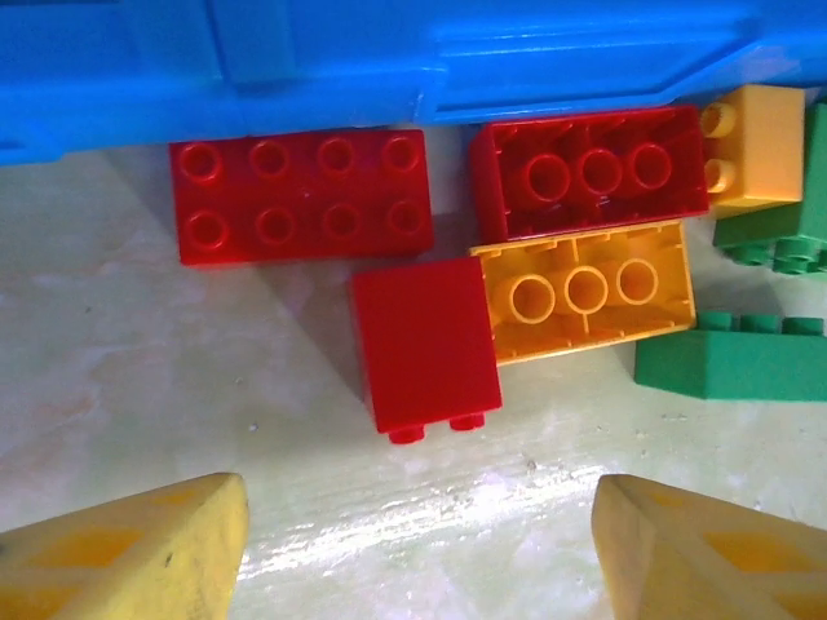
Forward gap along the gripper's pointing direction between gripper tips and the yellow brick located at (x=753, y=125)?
3.2 inches.
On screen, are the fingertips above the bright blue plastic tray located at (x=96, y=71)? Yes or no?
No.
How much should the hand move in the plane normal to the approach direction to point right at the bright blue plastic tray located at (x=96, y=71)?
2.2 inches to the left, 2.6 inches up.
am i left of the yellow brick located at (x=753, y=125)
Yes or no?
Yes.
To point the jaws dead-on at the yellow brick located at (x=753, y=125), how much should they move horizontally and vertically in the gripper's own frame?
3.6 inches to the right, 1.9 inches up.
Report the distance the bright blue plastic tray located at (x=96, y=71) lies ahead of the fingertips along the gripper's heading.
1.0 inches.
